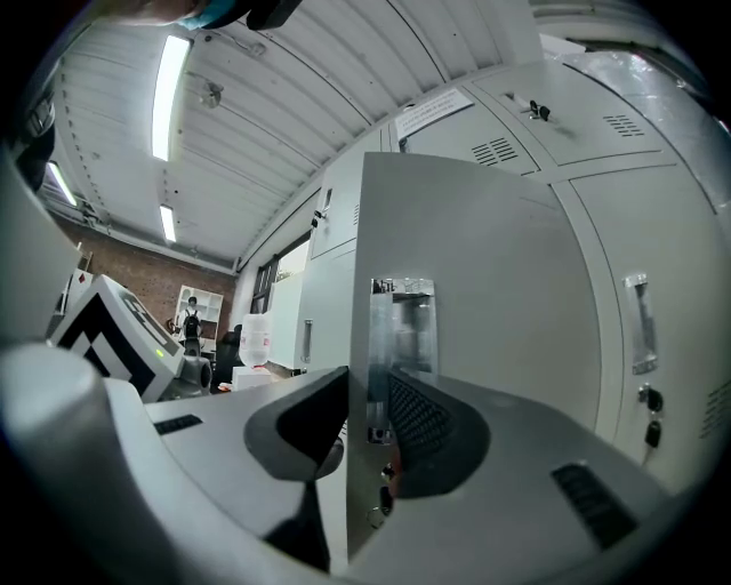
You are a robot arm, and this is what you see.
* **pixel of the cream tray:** not in frame
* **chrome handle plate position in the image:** (400, 325)
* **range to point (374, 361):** 109 millimeters
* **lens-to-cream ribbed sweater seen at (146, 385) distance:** not found
